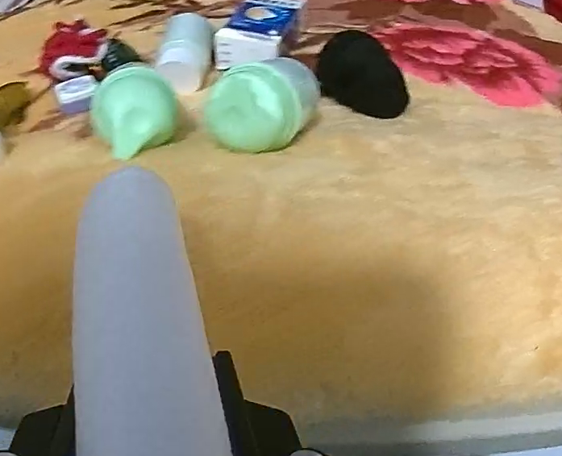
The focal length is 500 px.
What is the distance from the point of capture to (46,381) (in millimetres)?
166

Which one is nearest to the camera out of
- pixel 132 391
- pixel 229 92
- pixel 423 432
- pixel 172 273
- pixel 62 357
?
pixel 132 391

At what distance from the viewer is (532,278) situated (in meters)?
0.172

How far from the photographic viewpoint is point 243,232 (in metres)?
0.186

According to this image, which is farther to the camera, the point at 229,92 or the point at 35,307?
the point at 229,92

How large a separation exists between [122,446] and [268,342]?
0.089 metres

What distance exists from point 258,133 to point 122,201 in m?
0.104

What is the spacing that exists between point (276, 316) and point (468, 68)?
35.0 cm

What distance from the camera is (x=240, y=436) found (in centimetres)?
8.9

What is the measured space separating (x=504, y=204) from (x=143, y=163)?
168 mm

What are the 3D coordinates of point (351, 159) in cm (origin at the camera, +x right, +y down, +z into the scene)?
(3.5, -3.3, 24.0)

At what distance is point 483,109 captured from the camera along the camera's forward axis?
1.165ft

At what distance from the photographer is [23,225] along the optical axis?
18.7 centimetres

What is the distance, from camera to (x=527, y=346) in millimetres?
162

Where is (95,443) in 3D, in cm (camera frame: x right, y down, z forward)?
(-3.3, 4.0, 8.0)

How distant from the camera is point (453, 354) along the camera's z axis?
0.537ft

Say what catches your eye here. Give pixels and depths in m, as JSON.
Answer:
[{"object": "yellow floral blanket", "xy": [395, 217], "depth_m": 0.195}, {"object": "blue-white box", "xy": [262, 20], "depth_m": 0.399}, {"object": "white bottle", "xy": [185, 52], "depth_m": 0.356}, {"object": "long white foam tube", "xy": [145, 379], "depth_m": 0.092}, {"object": "black cloth", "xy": [363, 76], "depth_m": 0.327}]

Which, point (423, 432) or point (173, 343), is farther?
point (423, 432)
